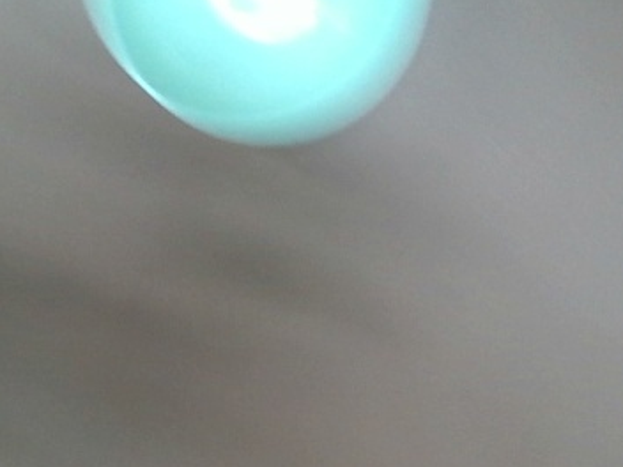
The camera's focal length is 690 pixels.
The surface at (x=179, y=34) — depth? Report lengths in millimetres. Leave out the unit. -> 320
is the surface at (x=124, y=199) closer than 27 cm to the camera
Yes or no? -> No
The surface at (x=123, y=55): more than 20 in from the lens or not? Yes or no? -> No
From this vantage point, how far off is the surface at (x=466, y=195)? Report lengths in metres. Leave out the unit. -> 0.369
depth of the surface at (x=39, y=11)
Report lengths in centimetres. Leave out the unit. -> 32.7
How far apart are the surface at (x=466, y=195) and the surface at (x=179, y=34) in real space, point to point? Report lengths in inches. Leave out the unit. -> 6.6
